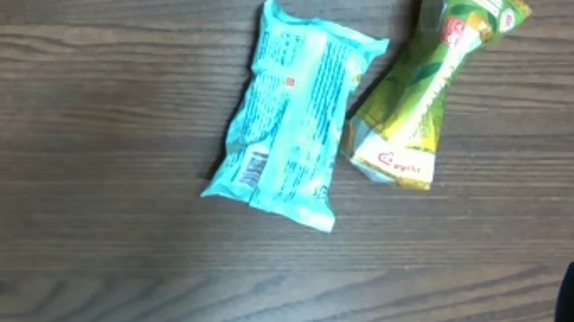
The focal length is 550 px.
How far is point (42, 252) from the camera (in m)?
0.35
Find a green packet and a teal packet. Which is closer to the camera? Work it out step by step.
Green packet: at (473, 10), depth ≈ 29.4 cm
Teal packet: at (313, 59), depth ≈ 32.7 cm
Depths: 29.4 < 32.7
Answer: green packet
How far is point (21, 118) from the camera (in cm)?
34.4
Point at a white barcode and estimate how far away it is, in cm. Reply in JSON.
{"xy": [256, 157], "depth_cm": 32.9}
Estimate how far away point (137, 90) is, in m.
0.35
